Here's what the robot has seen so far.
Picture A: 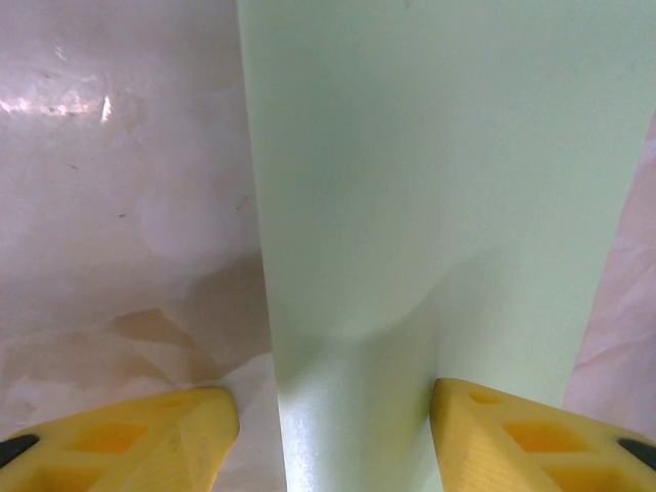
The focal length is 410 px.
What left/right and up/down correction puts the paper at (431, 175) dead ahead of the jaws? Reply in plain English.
That's 20 mm right and 51 mm up.
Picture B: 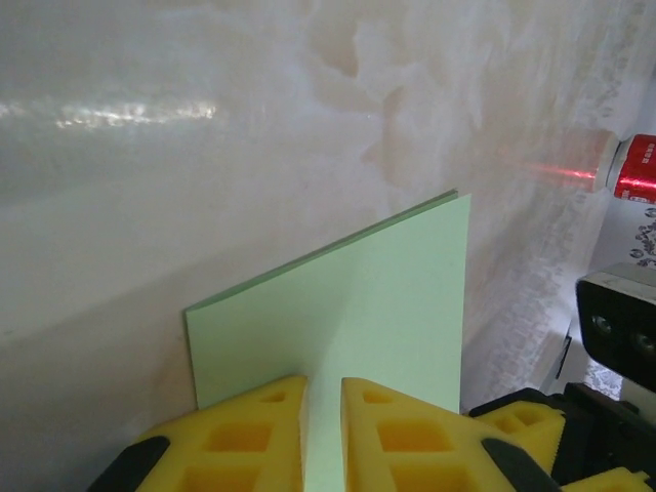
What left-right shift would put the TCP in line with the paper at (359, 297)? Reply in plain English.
9 mm right or so.
